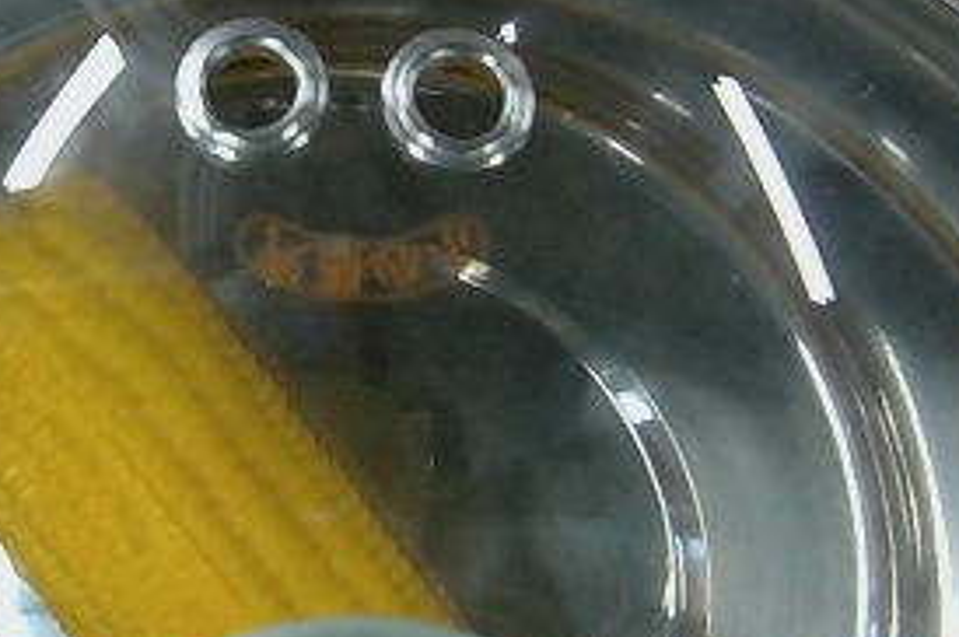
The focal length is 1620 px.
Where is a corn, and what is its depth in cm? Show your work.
Position in the image: (64, 376)
Endpoints: (17, 563), (262, 365)
Size in the image = √((262 - 17)² + (563 - 365)²) = 315 px
Physical size ≈ 4.8 cm
Distance from the camera = focal length × physical size / size in the image = 1620 × 4.8 / 315 = 24.7 cm
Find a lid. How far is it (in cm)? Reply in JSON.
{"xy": [726, 348], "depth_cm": 26.9}
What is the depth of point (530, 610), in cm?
29.7
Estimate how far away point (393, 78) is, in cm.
23.7
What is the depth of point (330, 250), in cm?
27.6
